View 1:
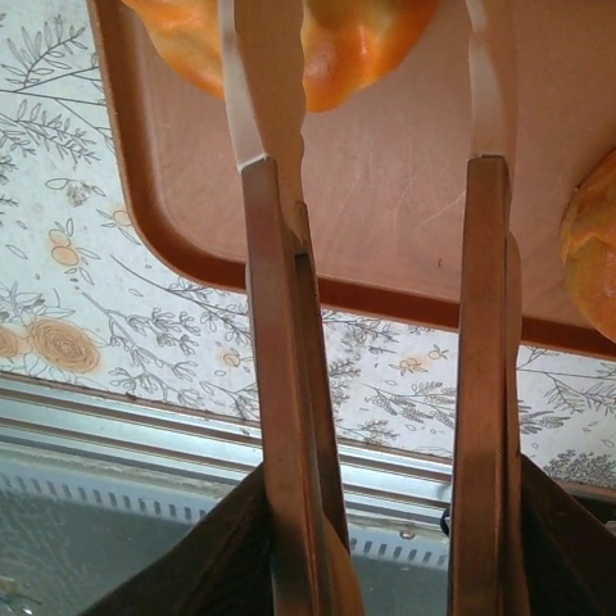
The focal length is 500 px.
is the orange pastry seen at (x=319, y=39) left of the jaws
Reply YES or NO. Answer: YES.
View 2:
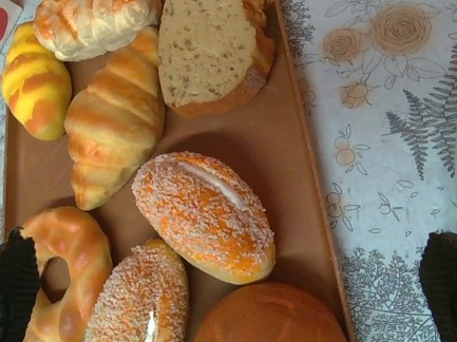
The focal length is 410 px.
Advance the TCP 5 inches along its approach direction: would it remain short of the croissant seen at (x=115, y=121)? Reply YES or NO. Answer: YES.
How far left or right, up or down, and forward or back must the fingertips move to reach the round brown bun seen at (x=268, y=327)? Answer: Right: 0.9 inches, down: 5.1 inches and forward: 3.0 inches.
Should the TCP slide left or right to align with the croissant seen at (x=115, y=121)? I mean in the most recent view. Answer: Left.
